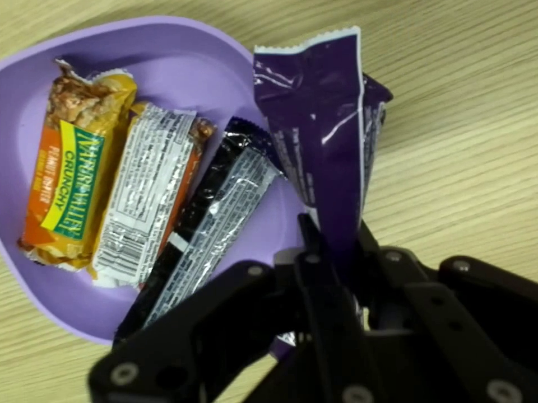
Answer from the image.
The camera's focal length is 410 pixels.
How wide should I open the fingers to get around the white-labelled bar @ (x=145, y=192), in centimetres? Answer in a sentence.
The width of the white-labelled bar @ (x=145, y=192) is 3.8 centimetres.
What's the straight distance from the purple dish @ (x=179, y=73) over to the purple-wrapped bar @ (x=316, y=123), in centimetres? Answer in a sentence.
The distance of the purple dish @ (x=179, y=73) from the purple-wrapped bar @ (x=316, y=123) is about 13.3 centimetres.
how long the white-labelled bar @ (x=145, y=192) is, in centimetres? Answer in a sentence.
Along its longest axis, the white-labelled bar @ (x=145, y=192) measures 10.9 centimetres.
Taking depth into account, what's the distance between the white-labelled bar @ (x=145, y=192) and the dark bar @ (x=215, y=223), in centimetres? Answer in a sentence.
The distance separating the white-labelled bar @ (x=145, y=192) and the dark bar @ (x=215, y=223) is roughly 4.2 centimetres.
